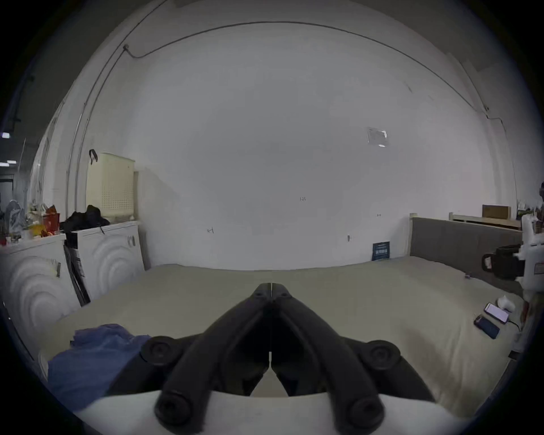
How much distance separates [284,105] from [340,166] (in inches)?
23.99

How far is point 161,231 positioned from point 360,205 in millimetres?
1511

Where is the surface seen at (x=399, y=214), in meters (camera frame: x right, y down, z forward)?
(1.046, -0.033, 1.053)

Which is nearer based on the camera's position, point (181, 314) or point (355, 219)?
point (181, 314)

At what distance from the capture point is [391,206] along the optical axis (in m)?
1.049

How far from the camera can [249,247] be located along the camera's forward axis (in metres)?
1.063

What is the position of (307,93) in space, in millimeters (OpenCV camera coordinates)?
(271, -963, 977)

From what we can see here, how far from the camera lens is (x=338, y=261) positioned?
3.520ft

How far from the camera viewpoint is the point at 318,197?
1.044 metres

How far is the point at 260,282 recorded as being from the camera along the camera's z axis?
844 mm

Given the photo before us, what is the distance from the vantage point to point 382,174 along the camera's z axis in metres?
1.034

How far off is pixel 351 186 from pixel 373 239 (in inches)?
17.54

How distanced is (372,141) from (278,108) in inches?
30.30

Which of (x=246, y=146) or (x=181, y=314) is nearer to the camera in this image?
(x=181, y=314)

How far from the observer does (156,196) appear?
1.042 metres

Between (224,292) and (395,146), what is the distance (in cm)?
164.2

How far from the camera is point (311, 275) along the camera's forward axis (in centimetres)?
89.9

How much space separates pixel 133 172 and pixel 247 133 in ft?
3.223

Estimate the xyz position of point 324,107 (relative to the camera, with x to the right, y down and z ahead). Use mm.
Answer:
(393, -841, 989)

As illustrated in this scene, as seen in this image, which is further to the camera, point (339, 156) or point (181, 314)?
point (339, 156)

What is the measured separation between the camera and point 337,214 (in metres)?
1.053
